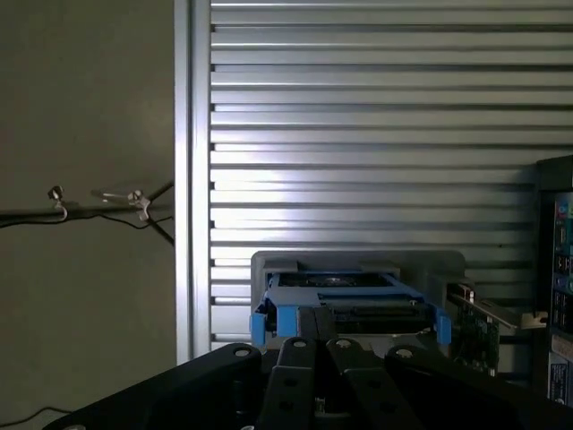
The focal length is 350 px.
From where the picture was taken, the disk @ (345, 300) is about 0.238 meters away.
Judging by eye, the surface at (22, 296) is 1.253 meters from the camera.
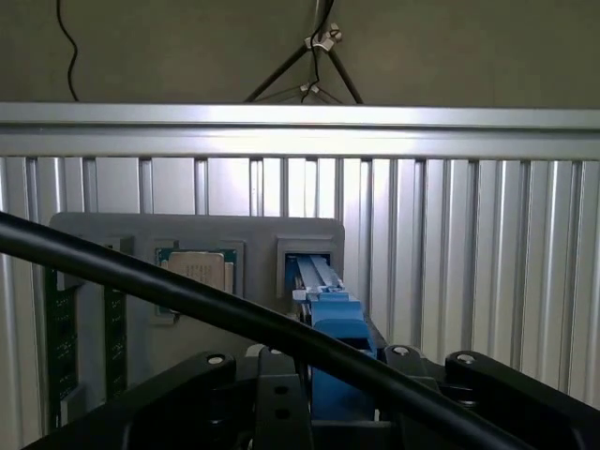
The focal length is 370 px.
From where the picture was taken, the surface at (40, 44) is about 1.037 meters away.
Judging by eye, the surface at (258, 282) is 0.261 meters from the camera.
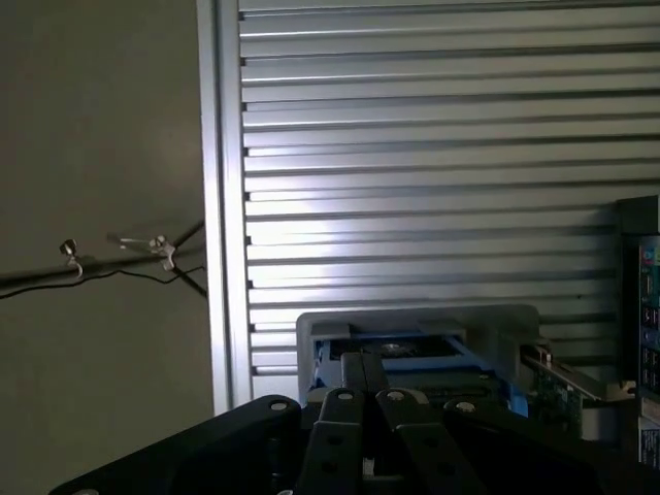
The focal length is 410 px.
From where the picture was taken, the surface at (606, 257) is about 0.364 meters away.
Judging by eye, the rack wall @ (276, 298) is 0.371 meters from the camera.
